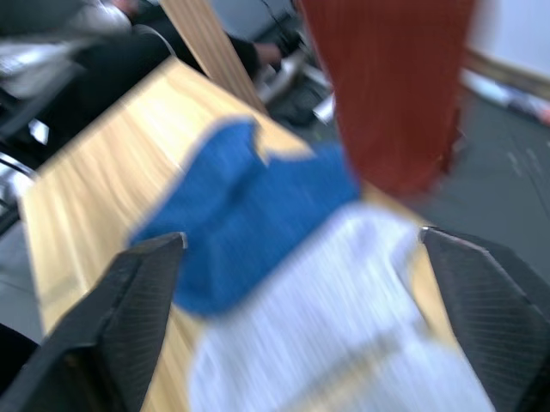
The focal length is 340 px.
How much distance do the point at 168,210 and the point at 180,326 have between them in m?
0.110

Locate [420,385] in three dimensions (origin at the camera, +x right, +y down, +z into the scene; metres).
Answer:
(0.077, 0.097, 0.175)

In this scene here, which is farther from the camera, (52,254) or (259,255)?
(52,254)

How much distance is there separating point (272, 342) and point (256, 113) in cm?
24.6

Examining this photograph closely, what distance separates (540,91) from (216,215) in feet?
3.487

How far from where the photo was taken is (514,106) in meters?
0.933

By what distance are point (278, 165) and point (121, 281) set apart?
231 mm

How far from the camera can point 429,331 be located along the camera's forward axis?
0.609 ft

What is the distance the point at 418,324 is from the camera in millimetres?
186

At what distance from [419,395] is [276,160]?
19.9 centimetres

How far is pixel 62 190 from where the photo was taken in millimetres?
440

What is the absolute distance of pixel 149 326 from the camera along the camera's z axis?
74mm

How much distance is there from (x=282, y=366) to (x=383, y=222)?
0.113 meters

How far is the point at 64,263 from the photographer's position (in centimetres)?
35.4

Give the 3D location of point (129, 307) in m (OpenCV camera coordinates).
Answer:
(-0.029, 0.021, 0.066)

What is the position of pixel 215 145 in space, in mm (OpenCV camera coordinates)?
(-61, -59, 340)

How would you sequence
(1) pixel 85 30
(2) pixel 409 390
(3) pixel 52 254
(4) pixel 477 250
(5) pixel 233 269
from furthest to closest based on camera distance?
(1) pixel 85 30 → (3) pixel 52 254 → (5) pixel 233 269 → (2) pixel 409 390 → (4) pixel 477 250

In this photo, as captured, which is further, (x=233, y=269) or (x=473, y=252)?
(x=233, y=269)

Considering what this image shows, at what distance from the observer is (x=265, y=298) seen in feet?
0.745

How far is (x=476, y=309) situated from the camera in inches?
2.96

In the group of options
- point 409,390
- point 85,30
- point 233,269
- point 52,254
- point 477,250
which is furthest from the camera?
point 85,30

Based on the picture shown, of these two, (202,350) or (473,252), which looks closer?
(473,252)

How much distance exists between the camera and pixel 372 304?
20.0 centimetres
